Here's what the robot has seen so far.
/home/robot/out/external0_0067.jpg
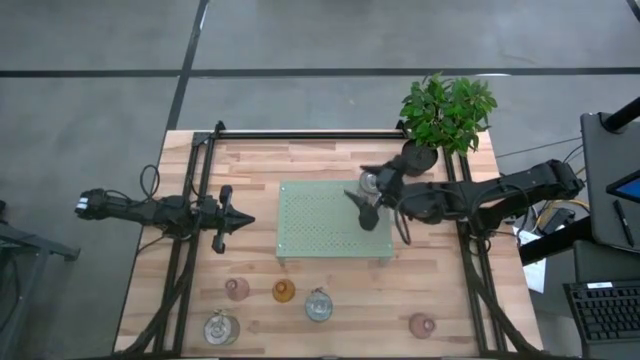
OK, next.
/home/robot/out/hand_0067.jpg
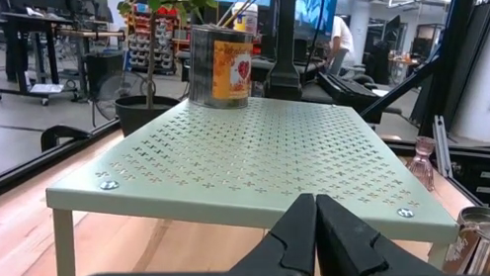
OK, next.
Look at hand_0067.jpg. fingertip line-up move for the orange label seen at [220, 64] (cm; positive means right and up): (-9, 2)
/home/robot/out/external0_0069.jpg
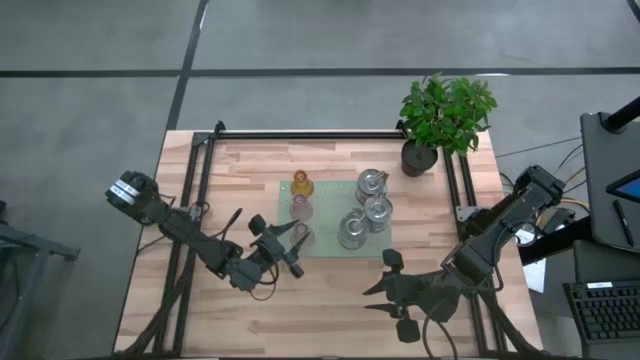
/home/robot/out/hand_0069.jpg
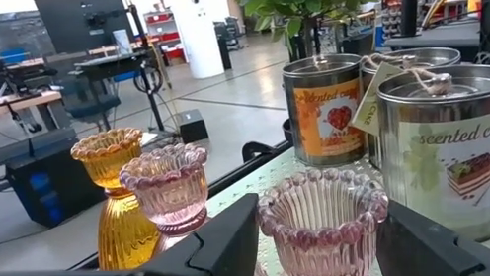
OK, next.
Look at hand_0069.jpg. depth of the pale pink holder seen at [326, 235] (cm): 9
